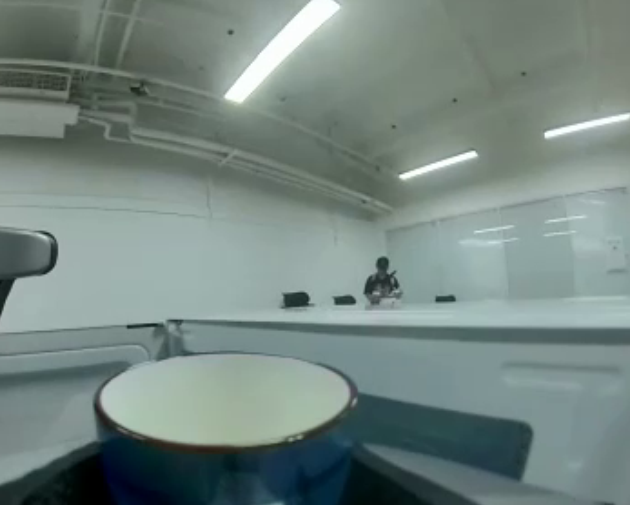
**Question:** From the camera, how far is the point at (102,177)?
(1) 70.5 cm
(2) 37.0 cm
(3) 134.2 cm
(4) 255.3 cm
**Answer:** (4) 255.3 cm

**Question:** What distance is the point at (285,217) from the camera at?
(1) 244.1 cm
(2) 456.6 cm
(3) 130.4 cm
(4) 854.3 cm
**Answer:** (2) 456.6 cm

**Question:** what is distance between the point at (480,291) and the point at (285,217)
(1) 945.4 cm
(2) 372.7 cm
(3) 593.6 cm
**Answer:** (2) 372.7 cm

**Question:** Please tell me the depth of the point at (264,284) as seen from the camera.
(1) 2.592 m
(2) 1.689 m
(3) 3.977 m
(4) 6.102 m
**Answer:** (3) 3.977 m

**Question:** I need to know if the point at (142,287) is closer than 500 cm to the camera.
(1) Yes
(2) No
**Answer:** (1) Yes

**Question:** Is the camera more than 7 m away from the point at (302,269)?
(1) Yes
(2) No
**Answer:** (2) No

